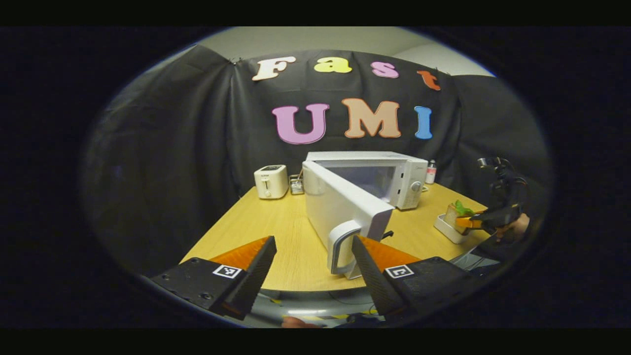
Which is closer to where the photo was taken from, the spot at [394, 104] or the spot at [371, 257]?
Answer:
spot at [371, 257]
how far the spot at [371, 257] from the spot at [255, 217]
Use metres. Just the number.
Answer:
0.519
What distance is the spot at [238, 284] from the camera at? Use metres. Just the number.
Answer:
0.062
